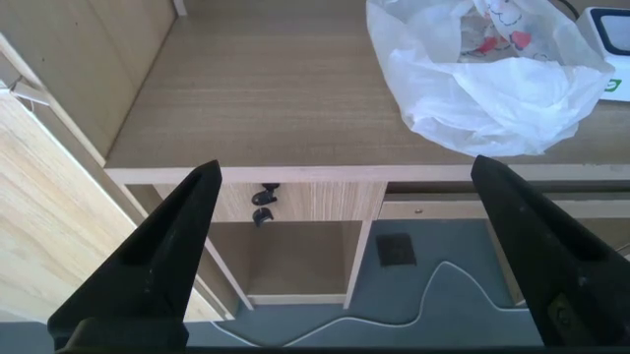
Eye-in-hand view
Q1. depth of the surface at (506, 130)
Give it in metres. Tell me briefly.
A1. Roughly 0.305 m from the viewpoint.

Q2. I'm trying to figure out how much farther back the surface at (369, 300) is than the surface at (54, 32). Any idea in metres? Tell me briefly.
A2. About 0.655 m further away.

Q3. Guess how far the surface at (487, 335) is from the lens. Give it in metres. Tell me briefly.
A3. The surface at (487, 335) sits about 0.886 m away.

Q4. Depth to the surface at (19, 271), please. Give it in metres. Tell me briefly.
A4. It's about 0.528 m away.

Q5. Depth of the surface at (310, 321) from the viewer in metres? Tell me briefly.
A5. I'd estimate 0.905 m.

Q6. Find the depth of the surface at (510, 315). Give it in metres. Tell me briefly.
A6. About 0.909 m.

Q7. Calculate the distance from the surface at (510, 315) to the surface at (310, 321). Give it in metres. Tell me briefly.
A7. Around 0.565 m.

